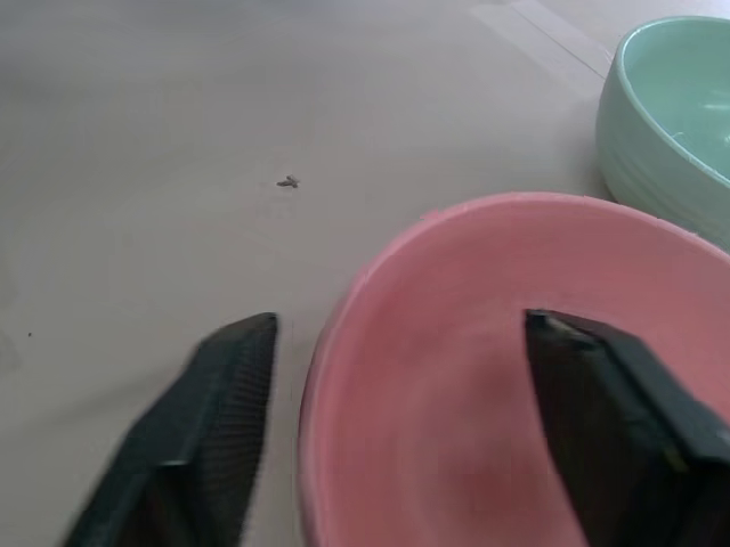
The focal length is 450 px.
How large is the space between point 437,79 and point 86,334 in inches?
8.14

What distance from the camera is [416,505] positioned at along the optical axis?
0.110 metres

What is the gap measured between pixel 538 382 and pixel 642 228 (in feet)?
0.194

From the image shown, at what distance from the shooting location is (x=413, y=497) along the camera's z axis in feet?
0.363

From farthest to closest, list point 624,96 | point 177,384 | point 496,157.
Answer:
point 496,157
point 624,96
point 177,384

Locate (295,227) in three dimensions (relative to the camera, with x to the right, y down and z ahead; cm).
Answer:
(-2.4, -1.8, 17.4)

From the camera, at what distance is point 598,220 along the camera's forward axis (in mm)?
122

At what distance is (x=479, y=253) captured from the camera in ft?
0.388

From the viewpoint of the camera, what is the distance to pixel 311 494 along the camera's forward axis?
76 mm

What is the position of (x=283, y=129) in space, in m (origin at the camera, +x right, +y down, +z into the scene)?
(-0.034, -0.065, 0.203)

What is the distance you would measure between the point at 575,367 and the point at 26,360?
14.6cm

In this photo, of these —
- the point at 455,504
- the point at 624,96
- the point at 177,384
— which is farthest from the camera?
the point at 624,96

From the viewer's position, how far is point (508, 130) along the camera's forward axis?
0.747ft

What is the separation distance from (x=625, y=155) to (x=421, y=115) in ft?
0.308

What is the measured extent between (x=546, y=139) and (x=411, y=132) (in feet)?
0.235

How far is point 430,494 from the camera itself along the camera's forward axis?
111 mm

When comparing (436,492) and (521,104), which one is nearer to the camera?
(436,492)

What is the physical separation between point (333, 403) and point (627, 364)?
0.166 ft

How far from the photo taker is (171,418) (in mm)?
63

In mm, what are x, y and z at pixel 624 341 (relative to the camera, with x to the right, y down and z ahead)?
(45, 11, 75)

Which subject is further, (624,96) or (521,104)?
(521,104)

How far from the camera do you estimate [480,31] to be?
10.98 inches

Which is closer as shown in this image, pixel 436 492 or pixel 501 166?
pixel 436 492
